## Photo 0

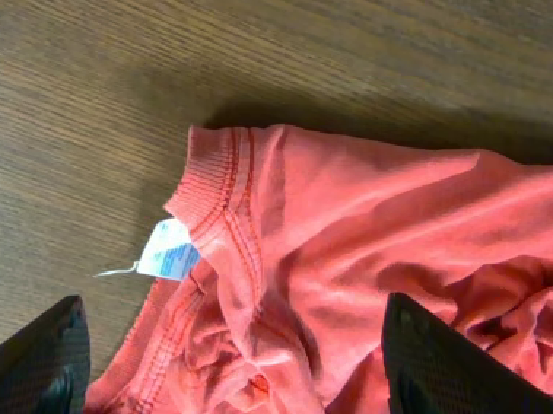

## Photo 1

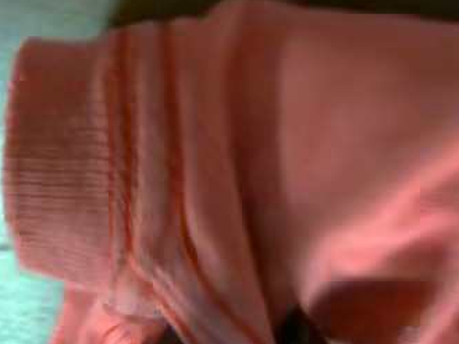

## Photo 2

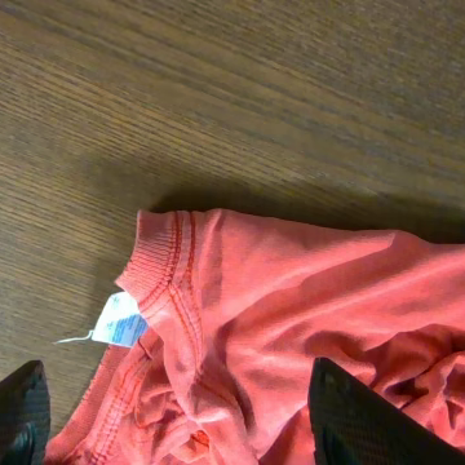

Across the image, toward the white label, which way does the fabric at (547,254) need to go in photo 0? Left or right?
Left
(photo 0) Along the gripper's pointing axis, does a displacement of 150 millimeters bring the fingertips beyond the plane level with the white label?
Yes
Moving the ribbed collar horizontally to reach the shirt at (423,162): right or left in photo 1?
Right
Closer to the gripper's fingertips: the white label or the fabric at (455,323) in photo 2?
The white label
